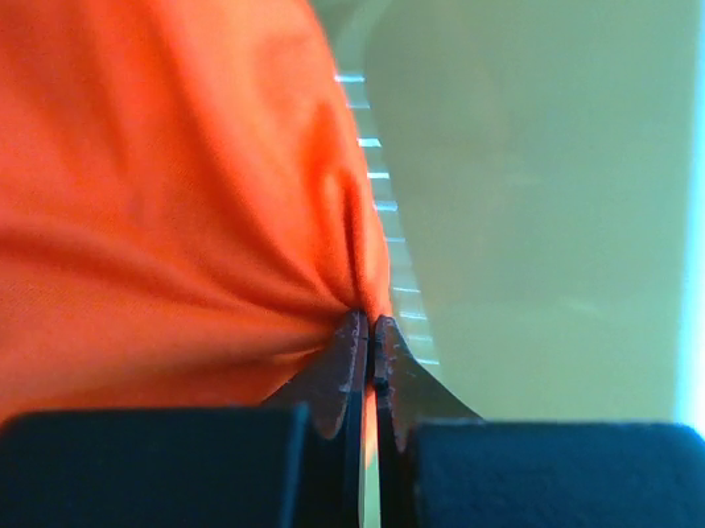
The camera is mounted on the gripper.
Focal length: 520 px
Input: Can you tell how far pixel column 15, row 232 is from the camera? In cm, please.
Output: 14.5 cm
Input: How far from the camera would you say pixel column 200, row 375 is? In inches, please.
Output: 5.9 in
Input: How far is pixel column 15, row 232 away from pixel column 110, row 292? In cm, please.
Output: 2.9 cm
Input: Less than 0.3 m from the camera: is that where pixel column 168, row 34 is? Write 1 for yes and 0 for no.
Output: 1
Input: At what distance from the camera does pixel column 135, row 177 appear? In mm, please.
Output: 153 mm
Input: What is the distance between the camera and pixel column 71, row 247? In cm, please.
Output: 14.8 cm
